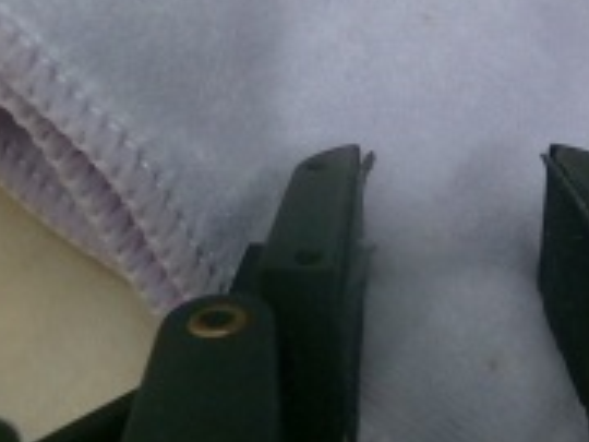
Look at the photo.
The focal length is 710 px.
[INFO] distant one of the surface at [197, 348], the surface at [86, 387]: the surface at [86, 387]
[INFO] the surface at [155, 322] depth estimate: 10.8 cm
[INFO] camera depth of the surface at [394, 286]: 10.0 cm
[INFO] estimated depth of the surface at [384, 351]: 9.5 cm
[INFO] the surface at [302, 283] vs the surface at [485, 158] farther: the surface at [485, 158]
